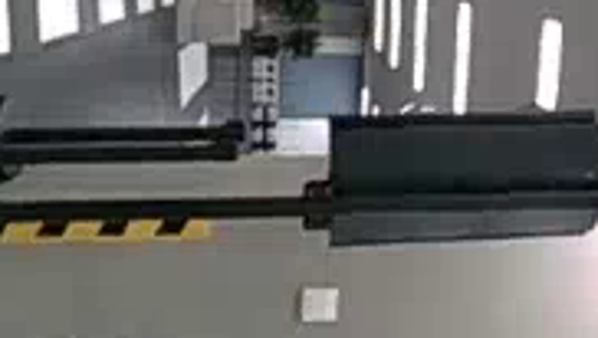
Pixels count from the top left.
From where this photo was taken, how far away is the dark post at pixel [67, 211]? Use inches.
The estimated depth of the dark post at pixel [67, 211] from the camera is 65.5 in.

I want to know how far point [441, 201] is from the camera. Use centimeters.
Along the camera's viewing axis, point [441, 201] is 163.0 cm out.

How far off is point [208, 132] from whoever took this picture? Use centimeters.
Along the camera's viewing axis, point [208, 132] is 257.3 cm out.

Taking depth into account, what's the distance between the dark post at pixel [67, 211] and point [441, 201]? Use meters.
The distance separating the dark post at pixel [67, 211] and point [441, 201] is roughly 0.828 m.

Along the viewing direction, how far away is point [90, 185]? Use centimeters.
Measured from the camera, point [90, 185] is 251.9 cm away.

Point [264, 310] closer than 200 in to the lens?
Yes.

